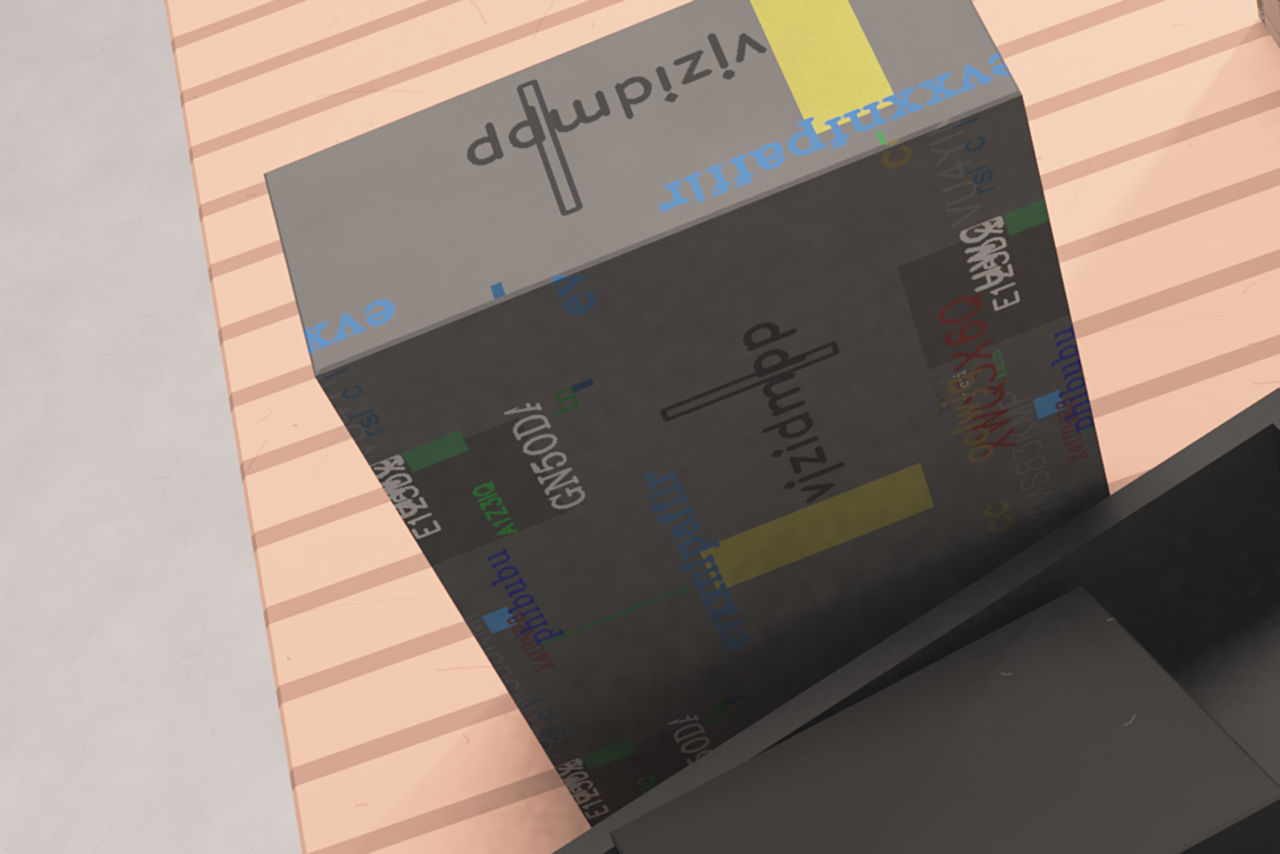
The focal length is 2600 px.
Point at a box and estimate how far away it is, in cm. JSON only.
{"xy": [701, 357], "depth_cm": 59.4}
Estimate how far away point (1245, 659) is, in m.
0.710
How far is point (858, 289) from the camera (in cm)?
59.1
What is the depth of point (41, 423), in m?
2.073
